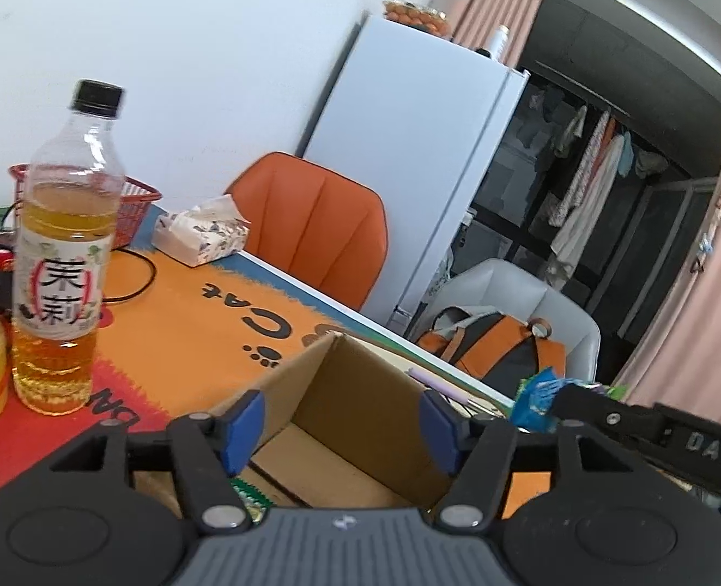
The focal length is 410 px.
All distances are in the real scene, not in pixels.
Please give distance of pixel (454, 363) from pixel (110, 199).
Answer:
30.5 in.
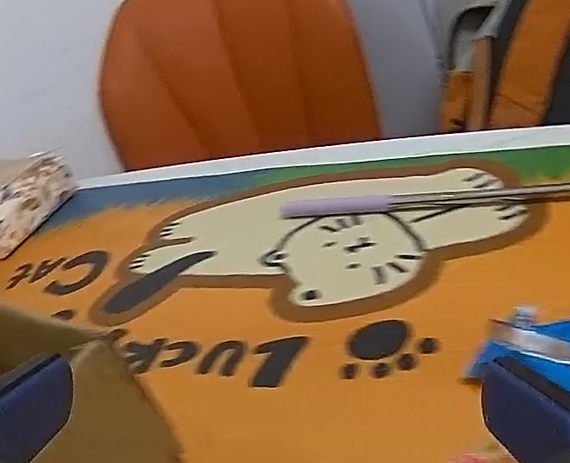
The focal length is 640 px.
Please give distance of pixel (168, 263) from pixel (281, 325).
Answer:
6.2 in.
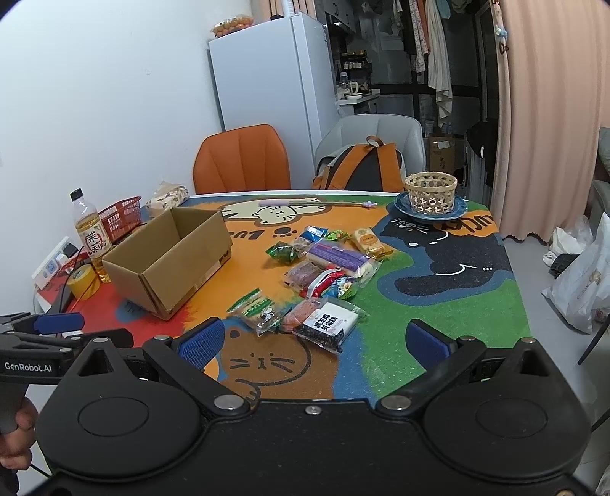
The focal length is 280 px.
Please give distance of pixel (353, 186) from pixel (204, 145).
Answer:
32.3 in.
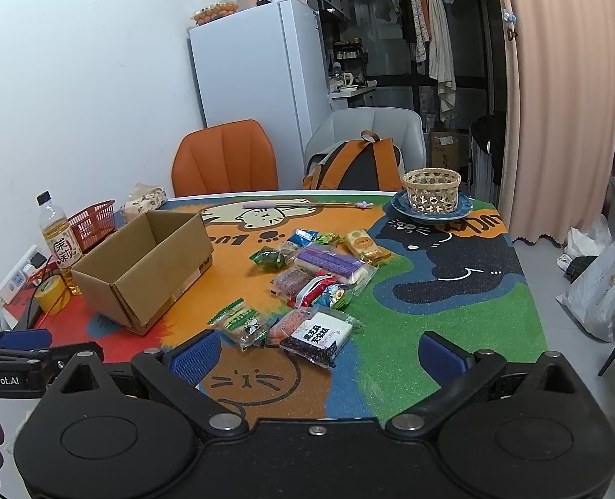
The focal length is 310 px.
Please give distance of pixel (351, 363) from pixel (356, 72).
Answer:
127.0 in.
